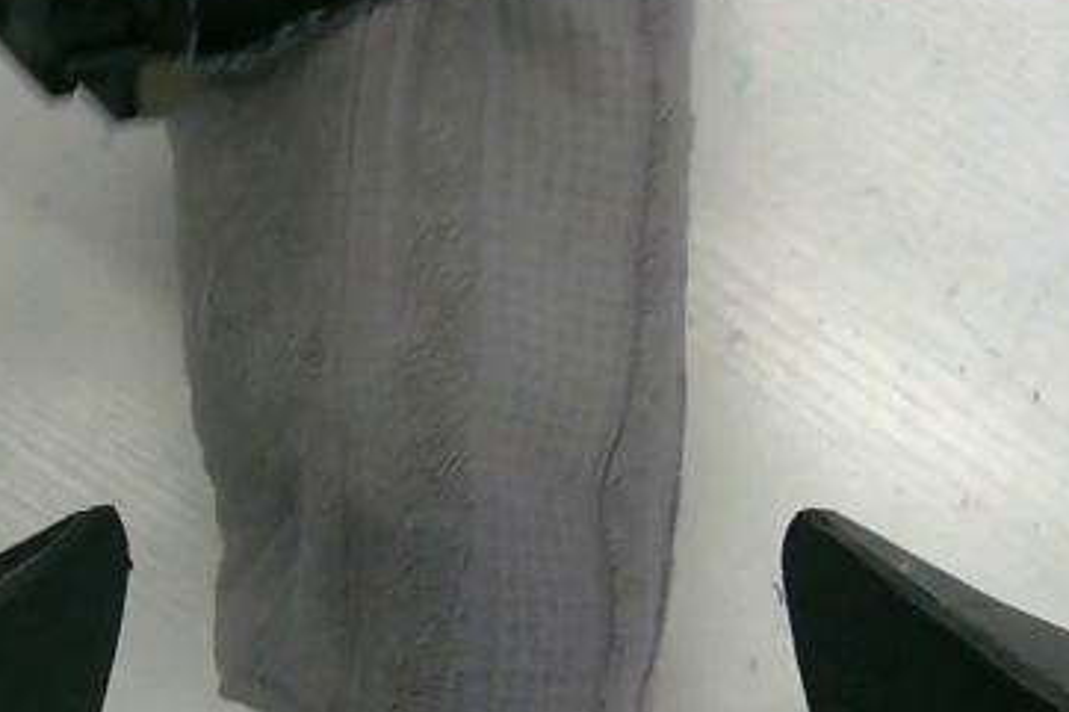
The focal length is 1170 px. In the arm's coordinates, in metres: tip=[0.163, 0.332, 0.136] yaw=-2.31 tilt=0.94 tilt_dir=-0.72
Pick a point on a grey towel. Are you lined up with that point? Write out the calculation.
Grey towel: at (435, 211)
Spot straight below the gripper: (460, 525)
Gap right in the picture ≈ -0.004 m
Gap up in the picture ≈ 0.052 m
Picture right, in the arm's axes = (cos(yaw), sin(yaw)) = (cos(-2.31), sin(-2.31)) = (-0.674, -0.739)
Picture up, in the arm's axes = (-sin(yaw), cos(yaw)) = (0.739, -0.674)
Move = gap right × picture right + gap up × picture up = -0.004 × (-0.674, -0.739) + 0.052 × (0.739, -0.674) = (0.041, -0.032) m
Target = tip + move = (0.163, 0.332) + (0.041, -0.032) = (0.204, 0.300) m
Length of the move = √(0.041² + (-0.032)²) = 0.052 m
Lined up (within 0.02 m)? 0.052 ≥ 0.02, so no
